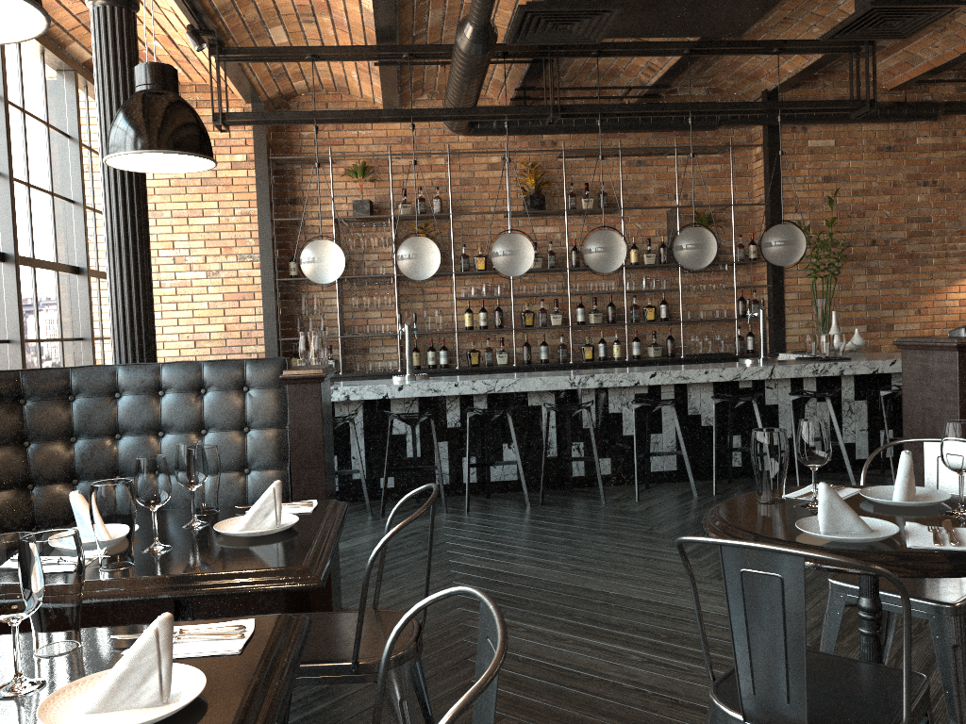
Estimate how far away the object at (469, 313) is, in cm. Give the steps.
Edges: (468, 301), (471, 330)
Physical span ≈ 29.0 cm
Apparent span = √((471 - 468)² + (330 - 301)²) = 29 px
Focal length ≈ 840 px
Depth = focal length × physical span / apparent span = 840 × 29.0 / 29 = 840.0 cm
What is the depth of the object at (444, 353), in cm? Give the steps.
Edges: (443, 338), (444, 368)
Physical span ≈ 29.9 cm
Apparent span = √((444 - 443)² + (368 - 338)²) = 30 px
Depth = focal length × physical span / apparent span = 840 × 29.9 / 30 = 837.2 cm
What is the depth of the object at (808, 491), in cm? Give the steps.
Edges: (784, 494), (859, 492)
Physical span ≈ 22.0 cm
Apparent span = √((859 - 784)² + (494 - 492)²) = 75 px
Depth = focal length × physical span / apparent span = 840 × 22.0 / 75 = 246.4 cm
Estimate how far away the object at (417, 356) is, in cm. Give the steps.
Edges: (416, 342), (416, 369)
Physical span ≈ 27.1 cm
Apparent span = 369 - 342 = 27 px
Depth = focal length × physical span / apparent span = 840 × 27.1 / 27 = 843.1 cm
